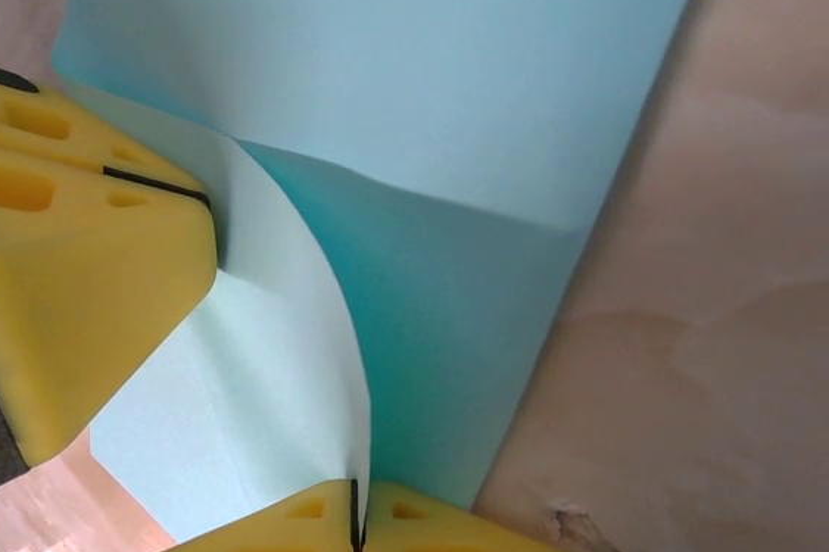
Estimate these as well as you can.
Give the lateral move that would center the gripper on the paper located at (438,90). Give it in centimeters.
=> Right by 0.9 centimetres.
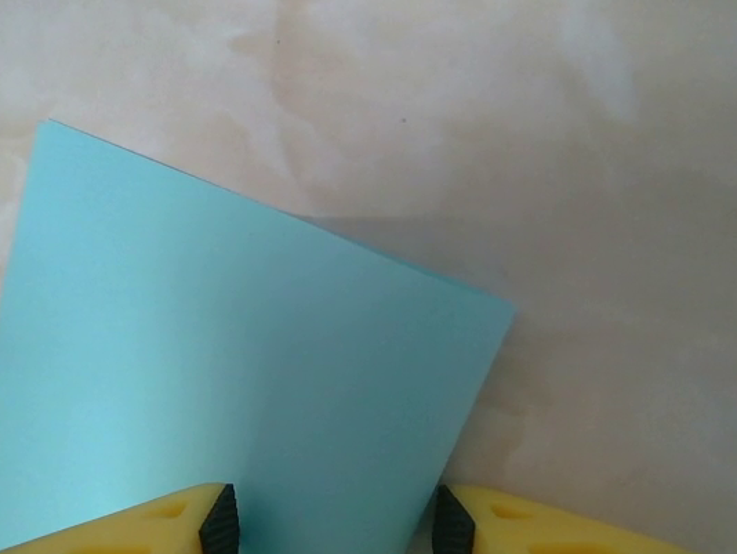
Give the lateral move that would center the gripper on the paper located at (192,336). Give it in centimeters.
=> Left by 2.7 centimetres.
